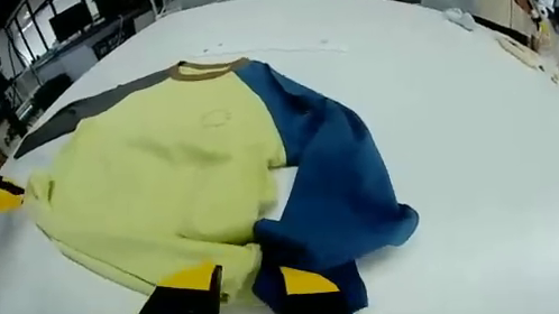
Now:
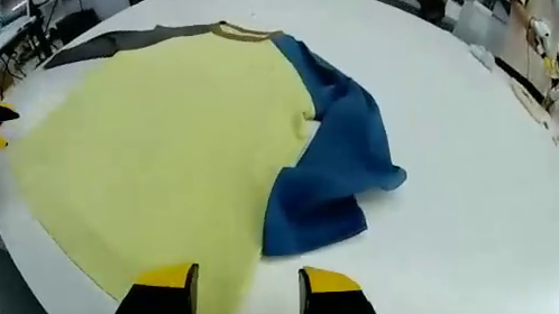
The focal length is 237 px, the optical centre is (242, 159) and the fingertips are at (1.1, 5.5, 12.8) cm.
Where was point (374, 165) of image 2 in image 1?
[375, 212]
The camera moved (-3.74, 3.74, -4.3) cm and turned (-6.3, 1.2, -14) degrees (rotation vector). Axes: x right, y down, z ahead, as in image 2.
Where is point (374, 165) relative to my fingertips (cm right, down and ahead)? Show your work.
In image 1: (375, 212)
Lens distortion: too large to triangulate
Depth by eye ≈ 19.8 cm
Right of the camera ≈ 12.4 cm
Down from the camera ≈ 0.5 cm
From the fingertips = (right, down, depth) - fingertips = (12.4, 0.5, 19.8) - (1.1, 5.5, 12.8) = (11.3, -5.0, 7.0) cm
Between the fingers? no
